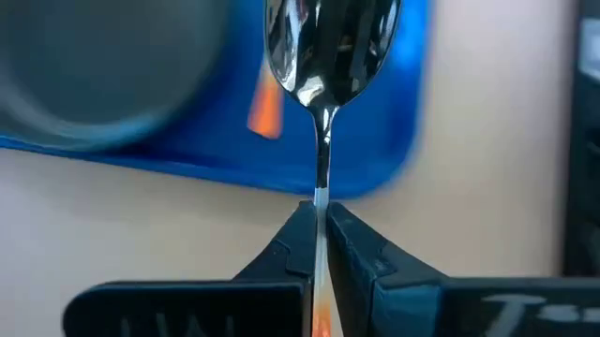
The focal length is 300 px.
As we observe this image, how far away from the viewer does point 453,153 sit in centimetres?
26.3

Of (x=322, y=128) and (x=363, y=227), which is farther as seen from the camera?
(x=322, y=128)

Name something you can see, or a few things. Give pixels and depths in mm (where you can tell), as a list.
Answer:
- orange handle [319, 319]
- spoon [330, 42]: 99 mm

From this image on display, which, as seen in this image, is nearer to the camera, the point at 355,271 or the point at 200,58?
the point at 355,271

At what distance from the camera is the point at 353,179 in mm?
262

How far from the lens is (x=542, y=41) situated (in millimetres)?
269

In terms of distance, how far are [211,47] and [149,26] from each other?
64mm

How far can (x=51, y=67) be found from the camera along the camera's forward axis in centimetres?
27.6

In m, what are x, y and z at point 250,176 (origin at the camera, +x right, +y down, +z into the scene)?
(-0.043, 0.007, 0.265)

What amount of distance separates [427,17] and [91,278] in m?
0.38

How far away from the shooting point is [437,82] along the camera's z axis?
270mm

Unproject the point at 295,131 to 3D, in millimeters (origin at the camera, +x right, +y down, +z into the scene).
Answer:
(-4, -33, 269)

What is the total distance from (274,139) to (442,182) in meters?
0.15

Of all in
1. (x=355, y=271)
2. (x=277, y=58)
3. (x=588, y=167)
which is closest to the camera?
(x=355, y=271)

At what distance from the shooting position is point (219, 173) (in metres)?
0.27

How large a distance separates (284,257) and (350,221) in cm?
2.8

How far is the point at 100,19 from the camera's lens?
281mm

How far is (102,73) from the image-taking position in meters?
0.27
